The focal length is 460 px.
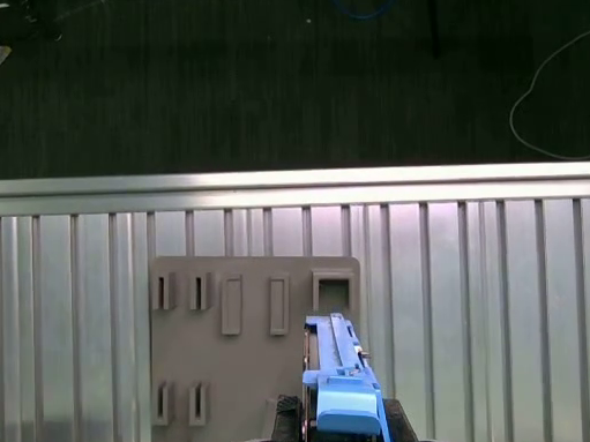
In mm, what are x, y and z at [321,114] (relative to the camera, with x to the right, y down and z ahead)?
(76, -300, 1290)

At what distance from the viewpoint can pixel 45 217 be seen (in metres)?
0.474

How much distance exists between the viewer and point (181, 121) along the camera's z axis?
1302mm

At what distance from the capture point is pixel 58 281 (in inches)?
18.59

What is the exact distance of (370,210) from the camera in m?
0.465

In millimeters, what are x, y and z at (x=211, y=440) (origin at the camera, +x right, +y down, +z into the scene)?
(-82, 217, 452)

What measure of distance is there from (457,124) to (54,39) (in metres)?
1.173

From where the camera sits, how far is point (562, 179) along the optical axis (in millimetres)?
458

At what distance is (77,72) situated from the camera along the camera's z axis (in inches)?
51.76

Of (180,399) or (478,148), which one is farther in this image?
(478,148)

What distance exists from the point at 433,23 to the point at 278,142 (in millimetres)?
550

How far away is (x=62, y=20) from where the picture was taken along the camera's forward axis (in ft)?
4.326

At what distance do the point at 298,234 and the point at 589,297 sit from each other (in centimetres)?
30.8

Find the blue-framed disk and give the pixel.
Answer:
[336, 360]

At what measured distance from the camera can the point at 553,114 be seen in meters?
1.274

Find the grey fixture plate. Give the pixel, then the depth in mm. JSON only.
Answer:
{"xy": [243, 343], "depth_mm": 453}

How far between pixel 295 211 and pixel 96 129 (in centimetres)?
104.2

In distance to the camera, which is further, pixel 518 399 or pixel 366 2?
pixel 366 2
